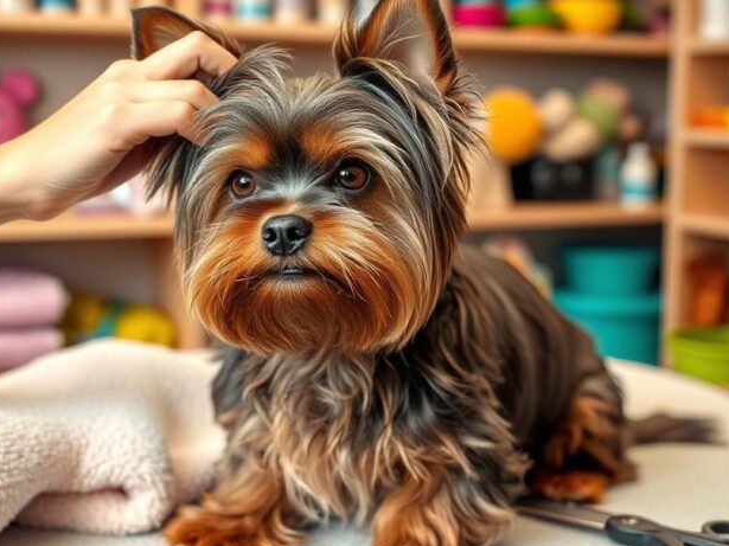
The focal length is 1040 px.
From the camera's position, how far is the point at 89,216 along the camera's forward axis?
285 centimetres

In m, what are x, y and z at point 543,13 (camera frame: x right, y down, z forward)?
(0.58, -0.84, 3.38)

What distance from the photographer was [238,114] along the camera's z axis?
1.11 metres

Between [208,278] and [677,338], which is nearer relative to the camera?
[208,278]

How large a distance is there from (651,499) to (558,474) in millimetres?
122

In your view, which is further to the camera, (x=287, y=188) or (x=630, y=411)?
(x=630, y=411)

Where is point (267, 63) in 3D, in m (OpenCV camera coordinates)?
(-0.11, -0.24, 1.17)

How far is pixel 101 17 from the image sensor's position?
8.91 ft

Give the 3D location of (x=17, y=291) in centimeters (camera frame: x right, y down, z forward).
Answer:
(-92, 5, 272)

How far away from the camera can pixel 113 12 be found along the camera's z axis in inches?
112

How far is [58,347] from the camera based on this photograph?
9.08 feet

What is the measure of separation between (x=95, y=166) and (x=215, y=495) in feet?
1.39

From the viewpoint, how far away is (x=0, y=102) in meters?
2.83

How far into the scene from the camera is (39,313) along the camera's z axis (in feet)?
8.99

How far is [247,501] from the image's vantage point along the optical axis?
123 centimetres

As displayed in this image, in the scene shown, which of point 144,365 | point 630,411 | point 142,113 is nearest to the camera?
point 142,113

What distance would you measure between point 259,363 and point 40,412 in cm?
27

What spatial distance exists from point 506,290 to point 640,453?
34 centimetres

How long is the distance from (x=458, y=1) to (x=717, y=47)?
0.82 meters

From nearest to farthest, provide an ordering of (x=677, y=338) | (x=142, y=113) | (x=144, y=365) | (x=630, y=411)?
(x=142, y=113) < (x=144, y=365) < (x=630, y=411) < (x=677, y=338)

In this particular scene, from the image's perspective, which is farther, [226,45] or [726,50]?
[726,50]

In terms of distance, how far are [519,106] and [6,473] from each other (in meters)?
2.45

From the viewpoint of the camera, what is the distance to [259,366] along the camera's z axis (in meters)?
1.25
